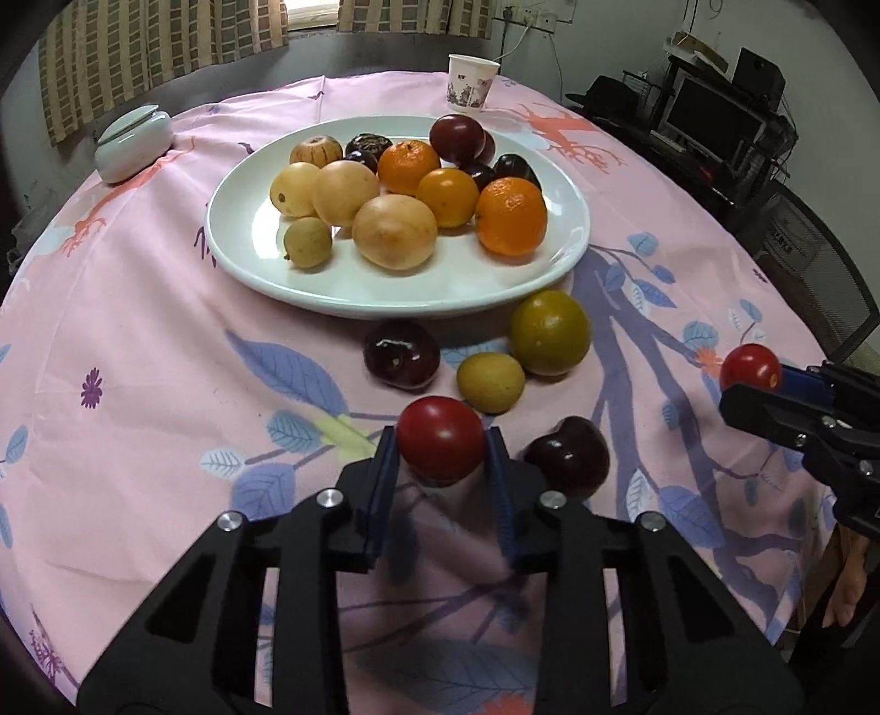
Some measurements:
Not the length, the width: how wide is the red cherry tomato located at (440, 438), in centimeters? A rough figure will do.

3

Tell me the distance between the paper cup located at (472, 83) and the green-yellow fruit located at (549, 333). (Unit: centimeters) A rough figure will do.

41

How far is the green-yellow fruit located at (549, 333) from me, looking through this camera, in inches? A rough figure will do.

5

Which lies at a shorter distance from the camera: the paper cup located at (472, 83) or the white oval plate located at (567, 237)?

white oval plate

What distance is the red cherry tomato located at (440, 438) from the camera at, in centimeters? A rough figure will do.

11

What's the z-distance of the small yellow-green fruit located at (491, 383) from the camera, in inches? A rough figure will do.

5

